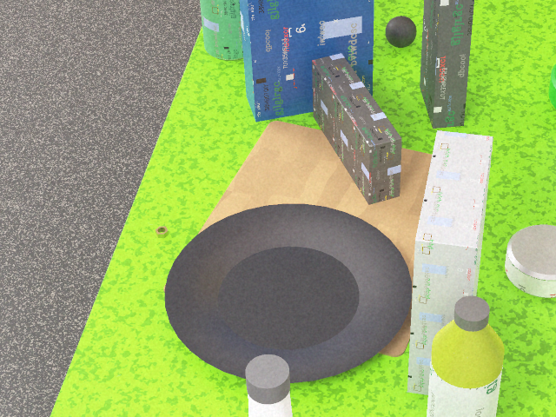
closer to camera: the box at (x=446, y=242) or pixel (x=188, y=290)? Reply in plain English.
The closer one is the box at (x=446, y=242).
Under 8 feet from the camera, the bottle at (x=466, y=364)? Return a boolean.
true
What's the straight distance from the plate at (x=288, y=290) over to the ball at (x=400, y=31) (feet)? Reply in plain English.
About 1.5 feet.
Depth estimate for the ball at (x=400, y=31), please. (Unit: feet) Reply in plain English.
5.1 feet from the camera.
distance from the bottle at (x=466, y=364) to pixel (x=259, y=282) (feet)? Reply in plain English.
About 1.0 feet apart.
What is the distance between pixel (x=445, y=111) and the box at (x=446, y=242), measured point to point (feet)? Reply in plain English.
About 1.5 feet apart.
